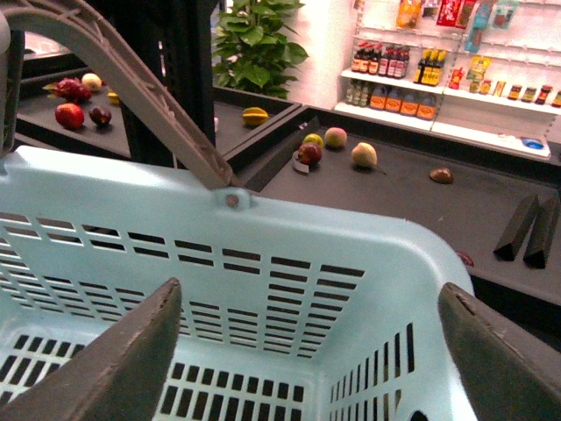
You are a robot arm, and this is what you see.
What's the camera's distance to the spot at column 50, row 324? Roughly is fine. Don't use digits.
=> three hundred forty-three millimetres
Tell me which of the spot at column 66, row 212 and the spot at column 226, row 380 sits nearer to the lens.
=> the spot at column 66, row 212
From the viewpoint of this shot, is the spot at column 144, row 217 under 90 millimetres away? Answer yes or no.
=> no
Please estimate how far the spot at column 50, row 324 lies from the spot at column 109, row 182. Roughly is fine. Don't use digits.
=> two hundred thirty-seven millimetres
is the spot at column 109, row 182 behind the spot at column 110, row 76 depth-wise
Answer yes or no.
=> yes
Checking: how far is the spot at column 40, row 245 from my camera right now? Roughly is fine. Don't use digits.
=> two hundred forty-five millimetres
